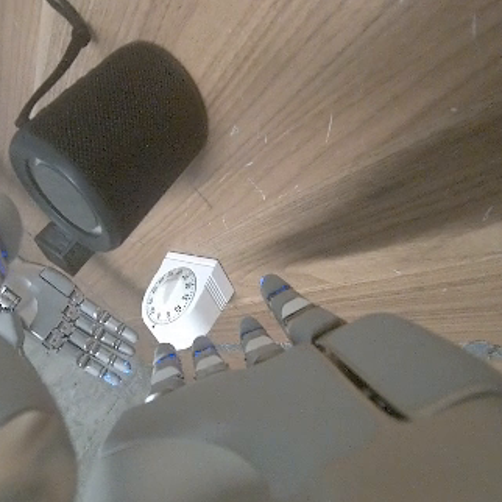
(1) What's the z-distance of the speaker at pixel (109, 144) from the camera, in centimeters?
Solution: The depth is 19.2 cm.
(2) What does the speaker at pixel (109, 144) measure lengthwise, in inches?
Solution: I'd say 4.8 in.
